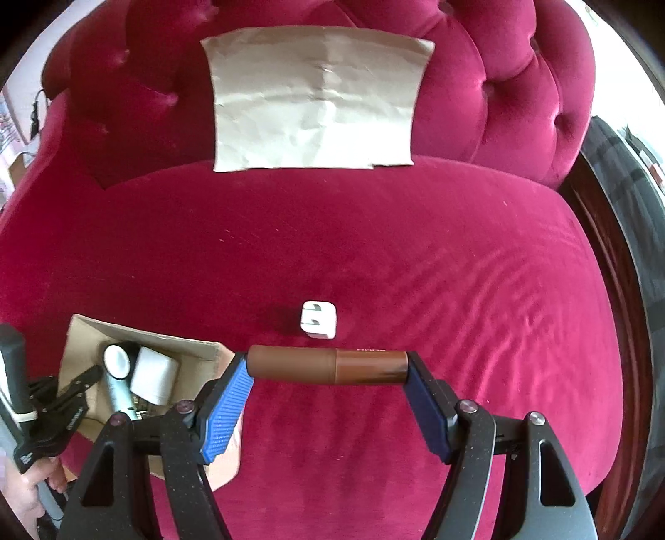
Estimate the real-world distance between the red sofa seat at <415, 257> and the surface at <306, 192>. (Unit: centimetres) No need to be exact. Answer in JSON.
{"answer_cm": 16}

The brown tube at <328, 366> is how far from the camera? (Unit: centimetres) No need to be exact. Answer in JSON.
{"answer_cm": 10}

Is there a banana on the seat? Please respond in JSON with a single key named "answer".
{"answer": "no"}

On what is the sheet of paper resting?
The sheet of paper is resting against the tufted backrest of the chair.

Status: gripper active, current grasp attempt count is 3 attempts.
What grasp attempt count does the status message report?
The status message reports a count of 3 attempts.

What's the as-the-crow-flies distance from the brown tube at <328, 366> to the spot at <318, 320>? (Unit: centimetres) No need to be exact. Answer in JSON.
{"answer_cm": 11}

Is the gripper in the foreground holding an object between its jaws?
Yes, the gripper is holding a brown cylindrical object between its jaws.

